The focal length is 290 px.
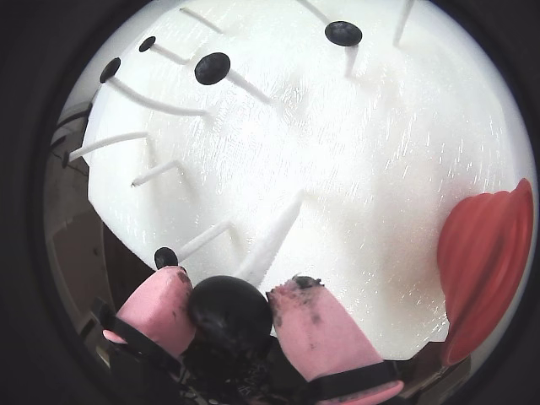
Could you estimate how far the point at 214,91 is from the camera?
6.42 inches

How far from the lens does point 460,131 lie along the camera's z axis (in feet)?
0.486

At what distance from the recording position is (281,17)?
0.169m

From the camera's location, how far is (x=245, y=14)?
0.558ft

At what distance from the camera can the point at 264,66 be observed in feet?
0.536

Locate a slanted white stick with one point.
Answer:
(272, 238)

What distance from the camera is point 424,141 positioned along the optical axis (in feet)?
0.485

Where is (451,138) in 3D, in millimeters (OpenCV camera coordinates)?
(103, -42, 147)

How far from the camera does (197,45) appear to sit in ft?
0.552

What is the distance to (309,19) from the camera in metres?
0.167
